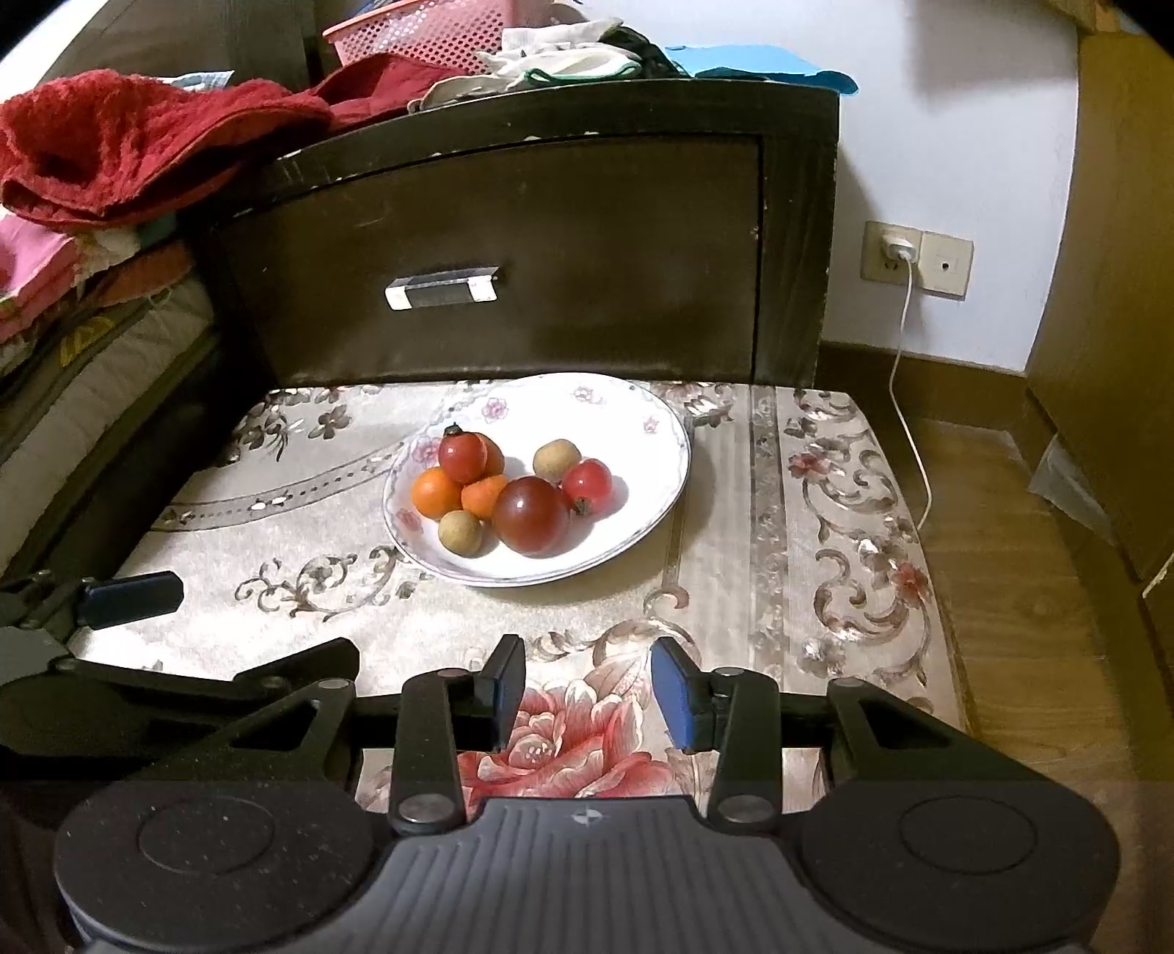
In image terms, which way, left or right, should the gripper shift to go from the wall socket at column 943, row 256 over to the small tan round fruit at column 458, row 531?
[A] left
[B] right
[A]
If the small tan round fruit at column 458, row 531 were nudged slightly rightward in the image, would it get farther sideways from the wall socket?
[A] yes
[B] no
[B]
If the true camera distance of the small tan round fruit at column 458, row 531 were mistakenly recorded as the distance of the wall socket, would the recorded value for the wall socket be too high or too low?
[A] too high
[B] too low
[B]
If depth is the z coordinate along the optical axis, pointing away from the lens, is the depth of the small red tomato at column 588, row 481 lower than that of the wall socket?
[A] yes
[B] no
[A]
